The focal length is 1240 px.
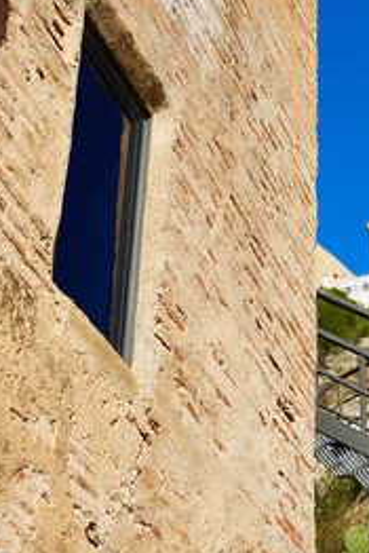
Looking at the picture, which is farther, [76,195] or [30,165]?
[76,195]

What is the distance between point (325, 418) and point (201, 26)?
3.95 m

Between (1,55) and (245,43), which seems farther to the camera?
(245,43)

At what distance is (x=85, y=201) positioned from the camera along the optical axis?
16.7ft

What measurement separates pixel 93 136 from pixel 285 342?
192 cm

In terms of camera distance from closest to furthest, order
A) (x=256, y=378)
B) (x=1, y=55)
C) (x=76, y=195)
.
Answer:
1. (x=1, y=55)
2. (x=76, y=195)
3. (x=256, y=378)

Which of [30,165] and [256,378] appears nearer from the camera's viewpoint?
[30,165]

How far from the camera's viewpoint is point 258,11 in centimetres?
699

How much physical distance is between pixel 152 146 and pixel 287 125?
1942 mm

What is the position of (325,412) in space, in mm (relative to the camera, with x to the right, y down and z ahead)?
(1057, 1012, 9308)

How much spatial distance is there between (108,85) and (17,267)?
1556 millimetres

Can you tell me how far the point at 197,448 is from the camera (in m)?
5.21

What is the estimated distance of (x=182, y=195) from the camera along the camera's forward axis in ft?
18.1

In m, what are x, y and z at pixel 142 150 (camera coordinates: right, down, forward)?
(-0.19, -0.56, 5.51)

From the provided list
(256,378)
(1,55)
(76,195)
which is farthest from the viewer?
(256,378)

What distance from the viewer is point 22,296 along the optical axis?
159 inches

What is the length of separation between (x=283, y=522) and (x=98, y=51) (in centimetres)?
251

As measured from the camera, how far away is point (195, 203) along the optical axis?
221 inches

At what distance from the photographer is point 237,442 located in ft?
18.6

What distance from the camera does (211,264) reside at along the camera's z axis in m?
5.72

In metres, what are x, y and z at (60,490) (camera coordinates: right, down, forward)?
(-0.40, 0.69, 4.07)

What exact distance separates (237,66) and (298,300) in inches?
55.1

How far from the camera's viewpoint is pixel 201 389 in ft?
17.7
